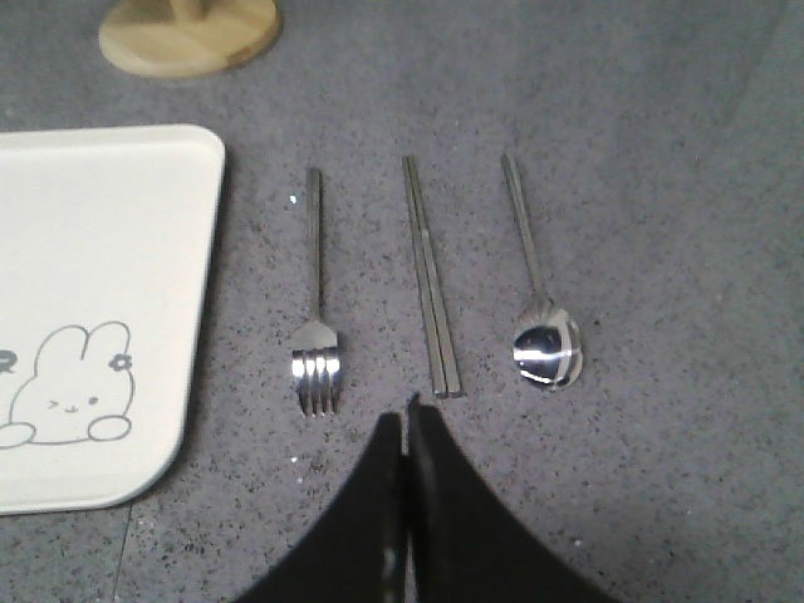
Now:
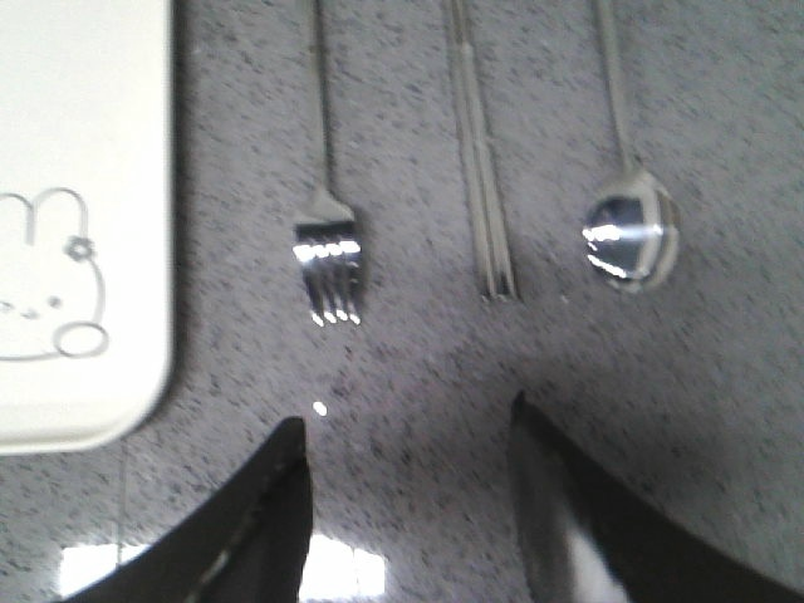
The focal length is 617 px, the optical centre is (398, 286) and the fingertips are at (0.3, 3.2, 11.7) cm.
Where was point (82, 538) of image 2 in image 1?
[79, 592]
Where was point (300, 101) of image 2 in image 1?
[303, 265]
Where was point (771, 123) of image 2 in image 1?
[647, 278]
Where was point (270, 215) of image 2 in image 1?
[273, 339]
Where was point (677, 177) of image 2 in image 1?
[581, 312]
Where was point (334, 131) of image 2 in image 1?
[326, 283]
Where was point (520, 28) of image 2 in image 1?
[463, 222]
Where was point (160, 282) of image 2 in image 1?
[182, 379]
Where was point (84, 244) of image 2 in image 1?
[125, 359]
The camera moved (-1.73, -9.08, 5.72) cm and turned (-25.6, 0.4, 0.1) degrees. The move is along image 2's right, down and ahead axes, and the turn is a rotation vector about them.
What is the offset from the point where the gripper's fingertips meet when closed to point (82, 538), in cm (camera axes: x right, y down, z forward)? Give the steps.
In image 1: (79, 592)
Lens distortion: small
Without the rotation = (79, 592) rotated by (25.6, -0.4, -0.1) degrees = (107, 295)
Shift in y = 295 - 538 = -243 px
Pixels from centre = 295 - 286 = 9 px
Depth = (focal length * move down - pixels from centre * move ahead) / shift = (617 * (-9.08) - 9 * 5.72) / (-243) = (-5602.36 - 51.48) / (-243) = -5653.84 / (-243) = 23.3 cm
Right of the camera ≈ -11.8 cm
Down from the camera ≈ 9.4 cm
Offset = (right, down, depth) - fingertips = (-11.8, 9.4, 23.3) - (0.3, 3.2, 11.7) = (-12.1, 6.2, 11.6) cm
If I closed now, would that point be between the fingertips? no
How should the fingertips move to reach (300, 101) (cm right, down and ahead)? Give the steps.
In image 1: (303, 265)
Lens distortion: small
Without the rotation = (303, 265) rotated by (25.6, -0.4, -0.1) degrees = (286, -36)
Shift in y = -36 - 101 = -137 px
Pixels from centre = -36 - 286 = -322 px
Depth = (focal length * move down - pixels from centre * move ahead) / shift = (617 * (-9.08) - (-322) * 5.72) / (-137) = (-5602.36 - (-1841.84)) / (-137) = -3760.52 / (-137) = 27.4 cm
Right of the camera = (x - centre x) * depth / focal length = (300 - 398) * 27.4 / 617 = -4.4 cm
Down from the camera = (y - centre y) * depth / focal length = (101 - 286) * 27.4 / 617 = -8.2 cm
Offset = (right, down, depth) - fingertips = (-4.4, -8.2, 27.4) - (0.3, 3.2, 11.7) = (-4.7, -11.4, 15.7) cm
If I closed now, would that point be between the fingertips? no
